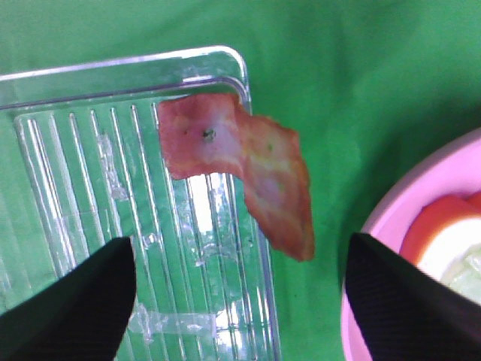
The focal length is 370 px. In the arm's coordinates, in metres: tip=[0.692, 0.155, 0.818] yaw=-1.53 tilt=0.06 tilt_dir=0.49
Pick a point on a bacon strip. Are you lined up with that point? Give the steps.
Bacon strip: at (209, 135)
Spot straight below the gripper: (240, 176)
Error right in the image ~ -0.017 m
Error up in the image ~ 0.022 m
Image right, in the arm's axes = (cos(yaw), sin(yaw)) = (cos(-1.53), sin(-1.53)) = (0.041, -0.999)
Image up, in the arm's axes = (-sin(yaw), cos(yaw)) = (0.999, 0.041)
Move = error right * image right + error up * image up = -0.017 * (0.041, -0.999) + 0.022 * (0.999, 0.041) = (0.021, 0.018) m
New position = tip + move = (0.692, 0.155) + (0.021, 0.018) = (0.713, 0.173) m
Distance to move = sqrt(0.021**2 + 0.018**2) = 0.028 m
Lined up (within 0.02 m)? 0.028 >= 0.02, so no
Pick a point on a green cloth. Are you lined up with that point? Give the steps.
Green cloth: at (373, 78)
Spot straight below the gripper: (240, 176)
Error right in the image ~ 0.065 m
Error up in the image ~ 0.052 m
Image right, in the arm's axes = (cos(yaw), sin(yaw)) = (cos(-1.53), sin(-1.53)) = (0.041, -0.999)
Image up, in the arm's axes = (-sin(yaw), cos(yaw)) = (0.999, 0.041)
Move = error right * image right + error up * image up = 0.065 * (0.041, -0.999) + 0.052 * (0.999, 0.041) = (0.055, -0.063) m
New position = tip + move = (0.692, 0.155) + (0.055, -0.063) = (0.747, 0.092) m
Distance to move = sqrt(0.055**2 + (-0.063)**2) = 0.084 m
Lined up (within 0.02 m)? 0.084 >= 0.02, so no
